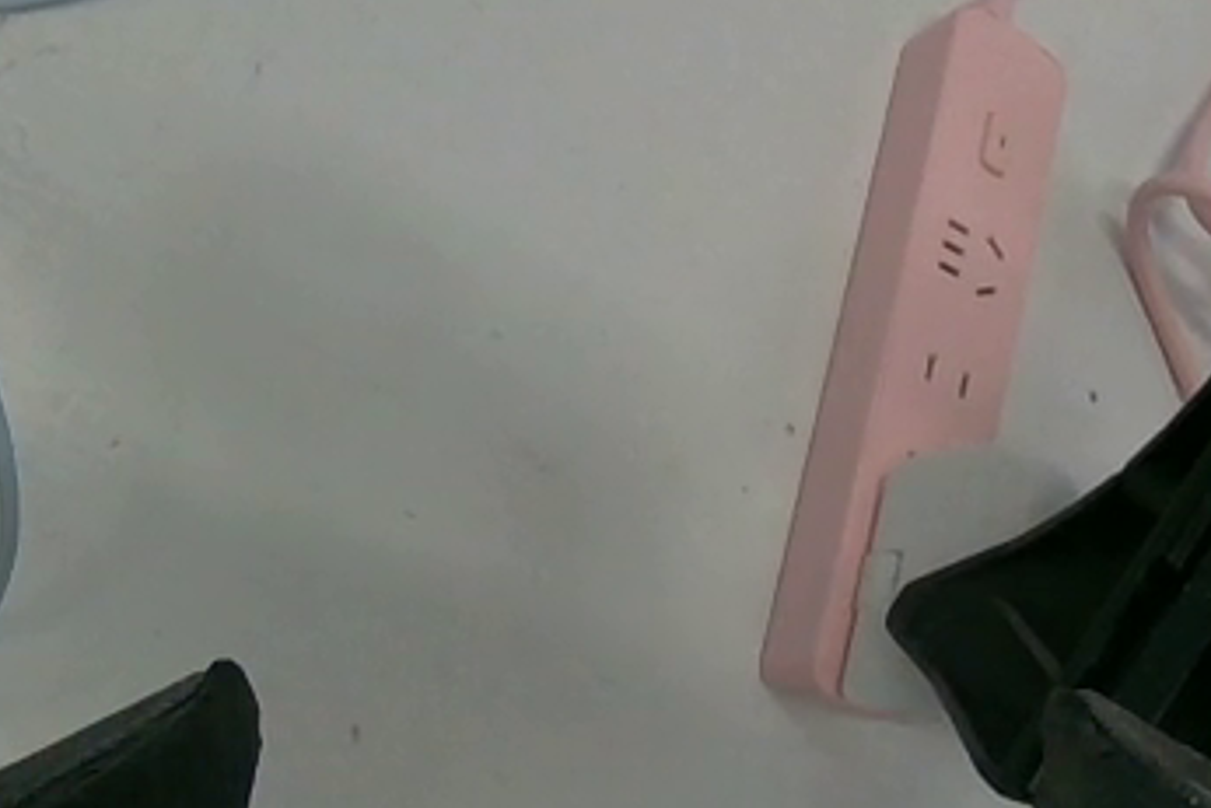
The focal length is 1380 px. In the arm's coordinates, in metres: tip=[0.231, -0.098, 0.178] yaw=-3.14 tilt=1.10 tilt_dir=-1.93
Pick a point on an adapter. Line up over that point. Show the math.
Adapter: pixel (964, 166)
Where the gripper would land: (215, 696)
Offset right in the picture ≈ 0.184 m
Offset up in the picture ≈ 0.148 m
Picture right, in the arm's axes = (cos(yaw), sin(yaw)) = (cos(-3.14), sin(-3.14)) = (-1.000, -0.002)
Picture up, in the arm's axes = (-sin(yaw), cos(yaw)) = (0.002, -1.000)
Move = offset right * picture right + offset up * picture up = 0.184 * (-1.000, -0.002) + 0.148 * (0.002, -1.000) = (-0.184, -0.148) m
Target = tip + move = (0.231, -0.098) + (-0.184, -0.148) = (0.047, -0.246) m
Distance to move = sqrt((-0.184)^2 + (-0.148)^2) = 0.236 m
Lined up before the move (within 0.02 m)? 0.236 >= 0.02, so no
